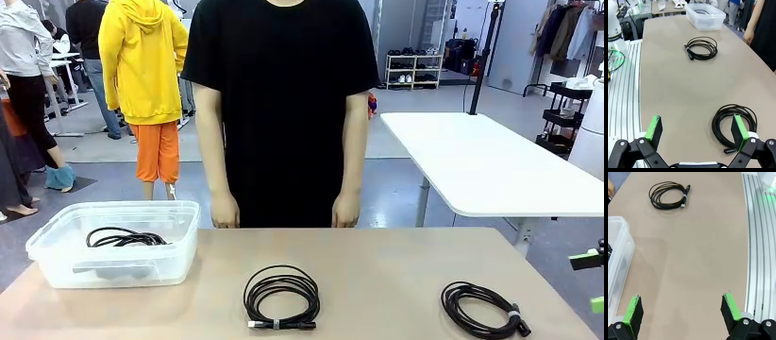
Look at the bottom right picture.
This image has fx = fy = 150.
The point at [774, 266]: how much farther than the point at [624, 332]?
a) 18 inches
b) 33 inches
a)
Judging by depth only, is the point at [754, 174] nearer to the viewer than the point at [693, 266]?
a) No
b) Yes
a)
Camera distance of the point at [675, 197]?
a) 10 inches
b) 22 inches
b)
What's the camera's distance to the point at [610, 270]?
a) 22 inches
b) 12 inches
b)
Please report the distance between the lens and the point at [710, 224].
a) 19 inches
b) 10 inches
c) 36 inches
a)
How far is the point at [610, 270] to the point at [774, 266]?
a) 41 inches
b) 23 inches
b)
